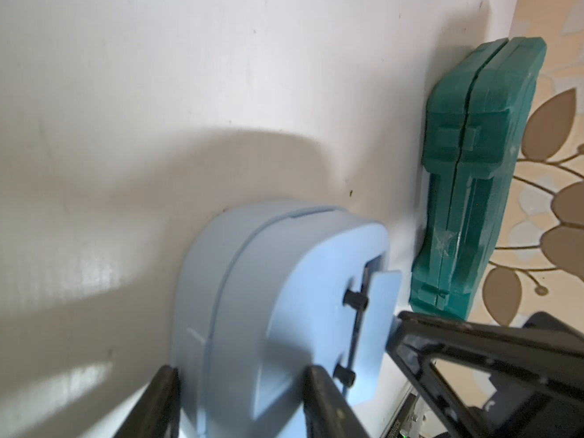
pixel (95,321) observed depth:
73 millimeters
pixel (558,276) distance from lens:
597 millimeters
sensor-to-pixel (318,230) distance:
95 millimeters
pixel (303,251)–pixel (326,283) distance:
19 millimeters
farther object (pixel (326,283) | pixel (377,341)):
pixel (377,341)
farther from lens, pixel (303,251) or pixel (260,182):
pixel (260,182)
point-to-point distance pixel (558,276)–pixel (95,321):
728 millimeters
